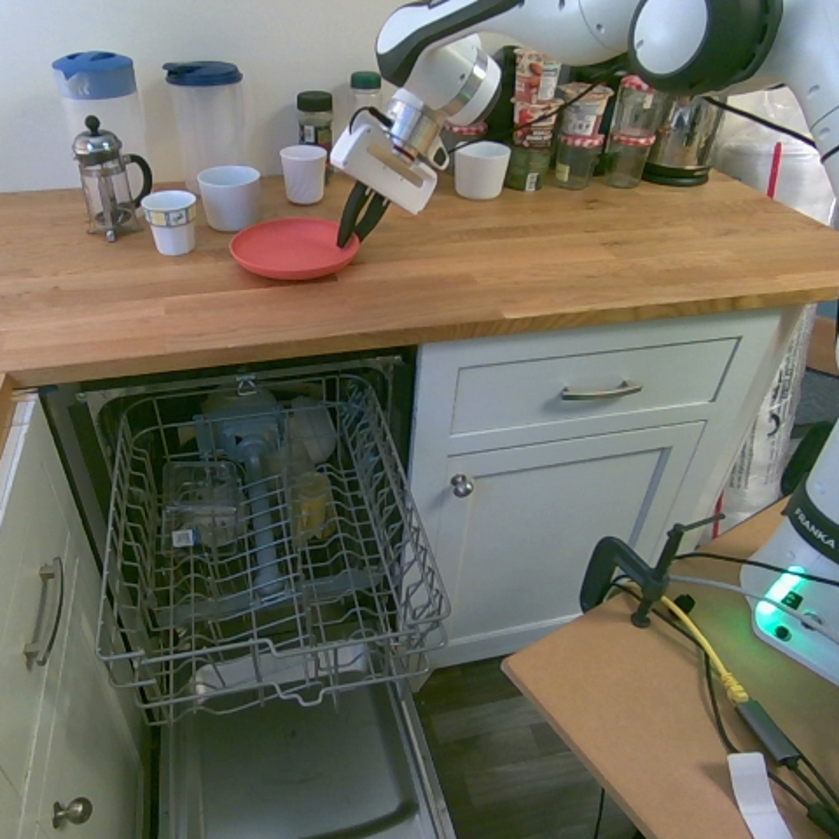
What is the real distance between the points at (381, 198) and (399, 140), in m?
0.090
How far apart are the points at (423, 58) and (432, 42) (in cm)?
2.9
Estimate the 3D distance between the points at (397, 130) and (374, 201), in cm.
11.6
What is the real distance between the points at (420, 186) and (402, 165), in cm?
5.4
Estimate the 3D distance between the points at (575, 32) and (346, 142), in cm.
34.8
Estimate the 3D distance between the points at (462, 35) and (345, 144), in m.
0.227
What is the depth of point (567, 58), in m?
0.760
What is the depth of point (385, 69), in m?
0.885
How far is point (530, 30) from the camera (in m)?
0.747
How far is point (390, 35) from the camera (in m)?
0.865
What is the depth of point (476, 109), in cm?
92.0
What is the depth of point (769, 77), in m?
0.619
